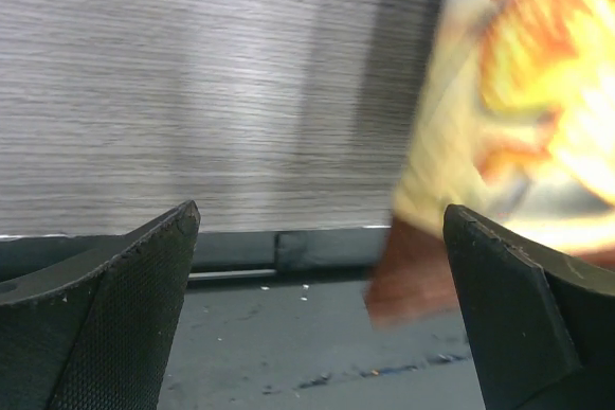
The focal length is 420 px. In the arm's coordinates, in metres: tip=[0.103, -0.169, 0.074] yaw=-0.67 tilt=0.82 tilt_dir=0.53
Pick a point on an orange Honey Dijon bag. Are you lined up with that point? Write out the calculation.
Orange Honey Dijon bag: at (543, 125)
Going straight down, the gripper lands at: (277, 184)
Gap right in the picture ≈ 0.074 m
Gap up in the picture ≈ 0.033 m
Picture right, in the arm's axes = (cos(yaw), sin(yaw)) = (cos(-0.67), sin(-0.67)) = (0.784, -0.621)
Picture up, in the arm's axes = (-sin(yaw), cos(yaw)) = (0.621, 0.784)
Move = gap right × picture right + gap up × picture up = 0.074 × (0.784, -0.621) + 0.033 × (0.621, 0.784) = (0.079, -0.020) m
New position = tip + move = (0.103, -0.169) + (0.079, -0.020) = (0.182, -0.189) m
Length of the move = √(0.079² + (-0.020)²) = 0.081 m
Lined up (within 0.02 m)? 0.081 ≥ 0.02, so no
